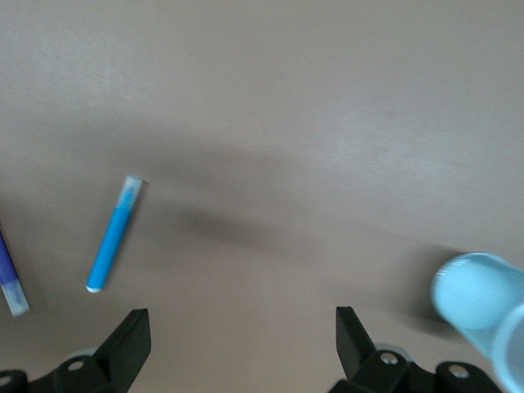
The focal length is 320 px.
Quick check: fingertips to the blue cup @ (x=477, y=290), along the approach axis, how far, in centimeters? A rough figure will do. 14 centimeters in the pointing direction.
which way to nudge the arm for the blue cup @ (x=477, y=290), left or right Right.
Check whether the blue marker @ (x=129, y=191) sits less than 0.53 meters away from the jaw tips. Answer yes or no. Yes.
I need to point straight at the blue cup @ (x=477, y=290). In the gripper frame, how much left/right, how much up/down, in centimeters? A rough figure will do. To line the gripper up with the blue cup @ (x=477, y=290) in its own frame, it should move 22 centimeters right and 5 centimeters down.
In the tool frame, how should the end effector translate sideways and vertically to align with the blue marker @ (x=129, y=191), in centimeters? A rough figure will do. The gripper should go 12 centimeters left and 5 centimeters up.
